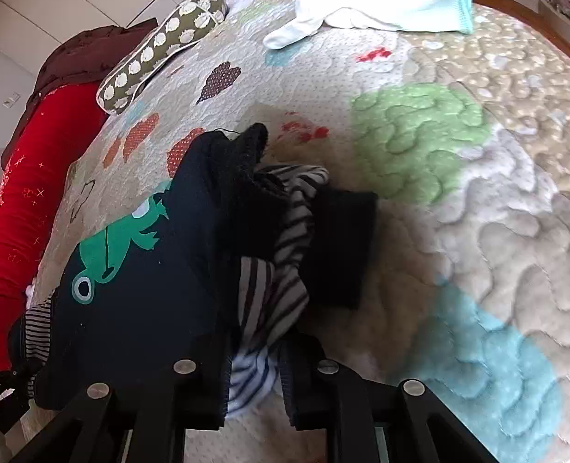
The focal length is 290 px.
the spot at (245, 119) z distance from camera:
8.6 inches.
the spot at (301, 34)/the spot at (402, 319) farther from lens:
The spot at (301, 34).
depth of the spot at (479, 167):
4.2 inches.
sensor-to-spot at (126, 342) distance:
6.6 inches.
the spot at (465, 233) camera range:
3.9 inches.
